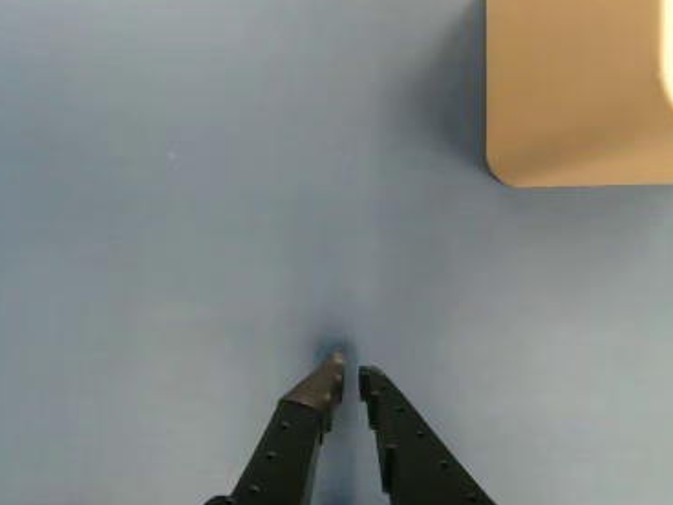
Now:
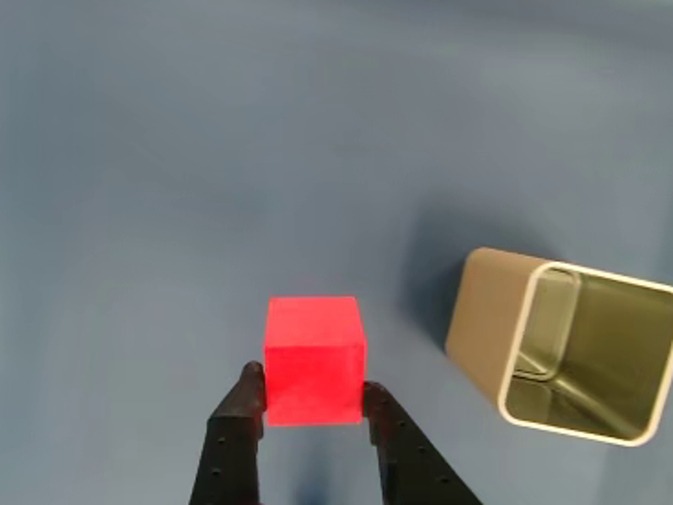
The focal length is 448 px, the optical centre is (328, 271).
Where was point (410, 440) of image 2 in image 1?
on the gripper
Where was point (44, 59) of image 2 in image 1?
out of view
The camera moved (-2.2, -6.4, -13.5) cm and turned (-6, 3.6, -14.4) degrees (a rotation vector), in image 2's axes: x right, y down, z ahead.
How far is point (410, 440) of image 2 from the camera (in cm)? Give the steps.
Same point in image 1: it moves with the camera, so can't triangulate
Depth: about 11.0 cm
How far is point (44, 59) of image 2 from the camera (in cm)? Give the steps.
Same point in image 1: out of view, so can't triangulate
Depth: about 24.3 cm
